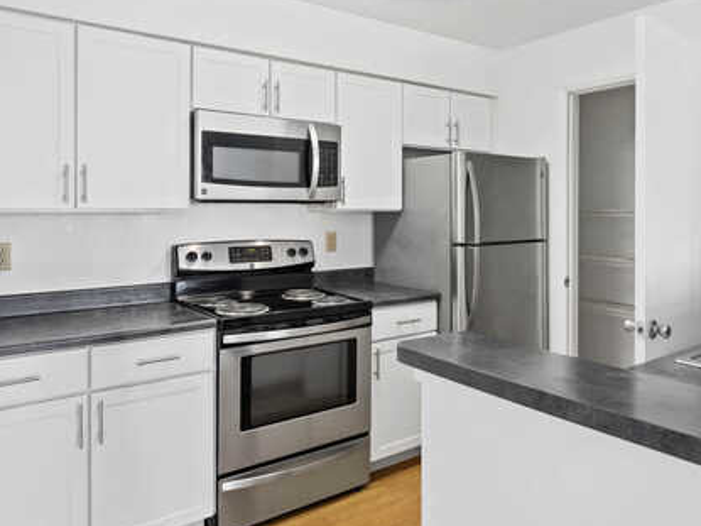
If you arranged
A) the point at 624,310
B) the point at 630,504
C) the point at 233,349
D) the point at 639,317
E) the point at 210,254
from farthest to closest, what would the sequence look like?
the point at 624,310
the point at 210,254
the point at 233,349
the point at 639,317
the point at 630,504

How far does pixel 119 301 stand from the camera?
2820 mm

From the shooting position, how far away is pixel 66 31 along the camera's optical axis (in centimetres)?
244

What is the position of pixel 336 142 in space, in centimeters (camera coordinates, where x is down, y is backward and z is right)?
(-62, -311, -6)

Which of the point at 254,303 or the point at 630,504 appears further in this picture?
the point at 254,303

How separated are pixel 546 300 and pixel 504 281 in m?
0.39

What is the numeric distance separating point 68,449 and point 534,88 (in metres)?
3.03

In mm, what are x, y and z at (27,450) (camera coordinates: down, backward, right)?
(636, -2108, -1085)

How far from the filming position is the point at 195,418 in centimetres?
244

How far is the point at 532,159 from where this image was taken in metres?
3.36

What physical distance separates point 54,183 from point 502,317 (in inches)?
88.3

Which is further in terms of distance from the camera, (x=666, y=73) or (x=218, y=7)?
(x=218, y=7)

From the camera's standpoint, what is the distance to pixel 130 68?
2.58 metres

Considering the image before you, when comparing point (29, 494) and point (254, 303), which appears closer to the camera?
point (29, 494)

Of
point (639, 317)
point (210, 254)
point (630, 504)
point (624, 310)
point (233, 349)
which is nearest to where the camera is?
point (630, 504)

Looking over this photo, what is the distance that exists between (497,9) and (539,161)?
2.83ft

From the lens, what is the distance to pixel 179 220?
299cm

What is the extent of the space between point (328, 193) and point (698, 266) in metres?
1.74

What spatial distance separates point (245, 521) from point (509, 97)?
2.83 meters

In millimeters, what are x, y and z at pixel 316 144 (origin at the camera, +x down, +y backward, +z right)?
(-587, -3011, -162)

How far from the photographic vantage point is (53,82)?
2419mm

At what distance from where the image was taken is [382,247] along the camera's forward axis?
11.7ft

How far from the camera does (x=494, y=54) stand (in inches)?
148
